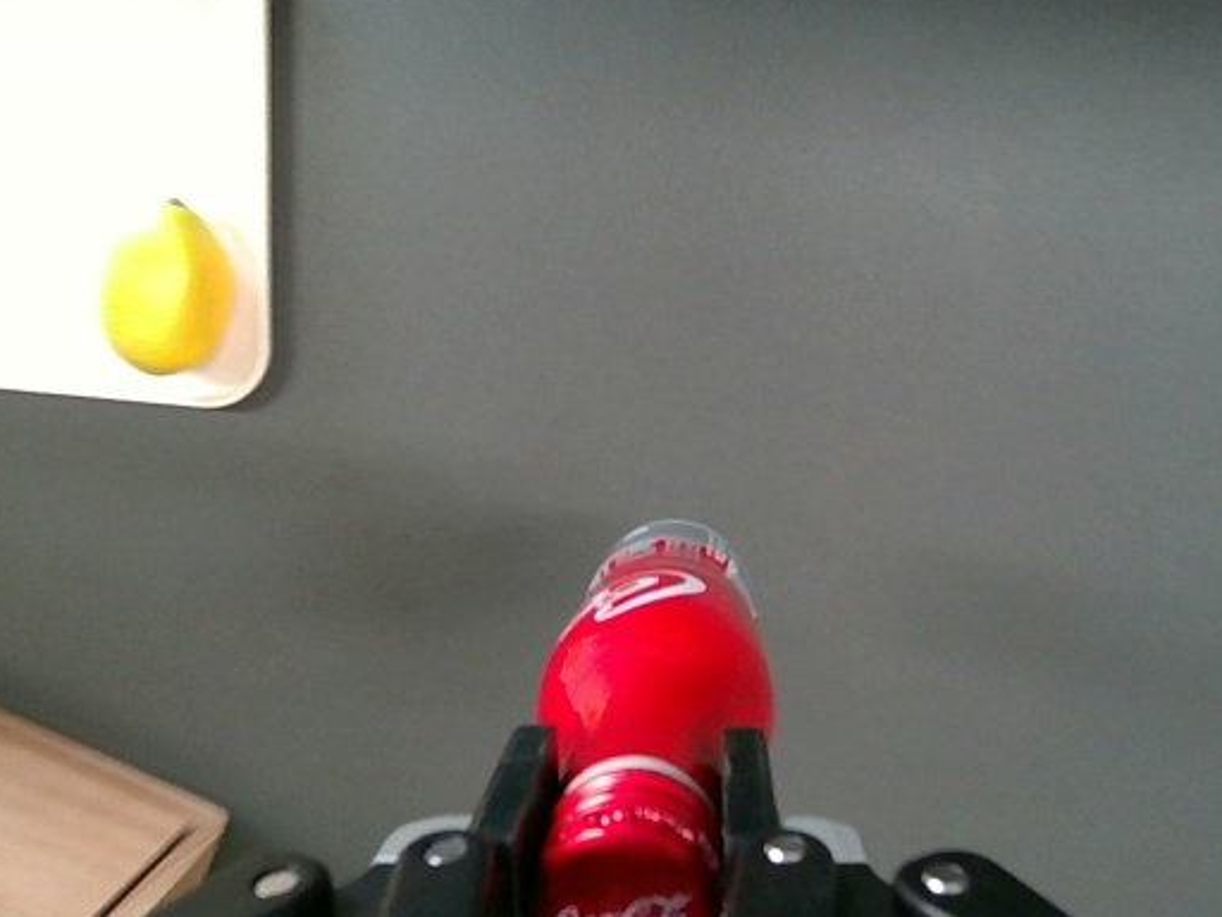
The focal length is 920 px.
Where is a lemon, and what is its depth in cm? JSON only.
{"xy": [165, 304], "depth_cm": 43.3}
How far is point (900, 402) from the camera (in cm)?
48.1
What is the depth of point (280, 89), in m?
0.454
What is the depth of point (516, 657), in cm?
51.5
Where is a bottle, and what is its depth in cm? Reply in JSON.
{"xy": [655, 669], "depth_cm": 16.2}
